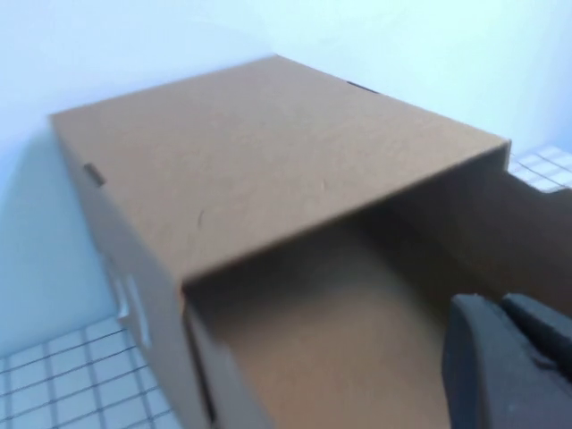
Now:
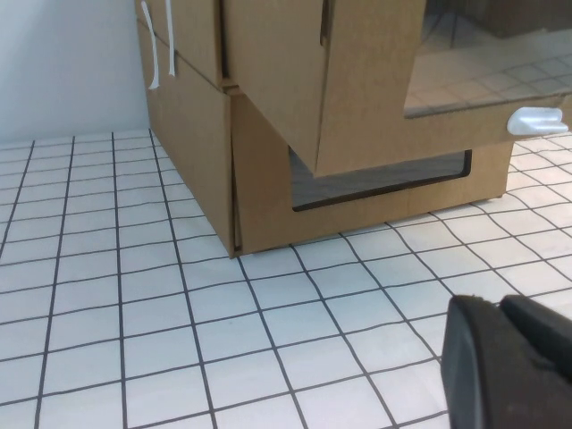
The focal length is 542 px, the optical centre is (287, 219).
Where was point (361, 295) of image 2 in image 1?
out of view
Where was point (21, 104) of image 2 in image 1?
out of view
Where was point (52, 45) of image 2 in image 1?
[7, 272]
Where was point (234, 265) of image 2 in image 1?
out of view
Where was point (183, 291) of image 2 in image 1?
out of view
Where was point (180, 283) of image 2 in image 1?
out of view
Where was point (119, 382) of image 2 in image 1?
out of view
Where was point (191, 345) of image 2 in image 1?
out of view
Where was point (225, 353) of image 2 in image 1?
out of view
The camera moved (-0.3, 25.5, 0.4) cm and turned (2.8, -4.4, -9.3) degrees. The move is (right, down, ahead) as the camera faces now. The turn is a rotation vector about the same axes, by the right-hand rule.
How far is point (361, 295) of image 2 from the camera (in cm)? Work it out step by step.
In image 1: out of view, so can't triangulate
Depth ~ 40.5 cm
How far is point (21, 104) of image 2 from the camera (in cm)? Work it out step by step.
In image 1: out of view, so can't triangulate
Depth ~ 68.4 cm
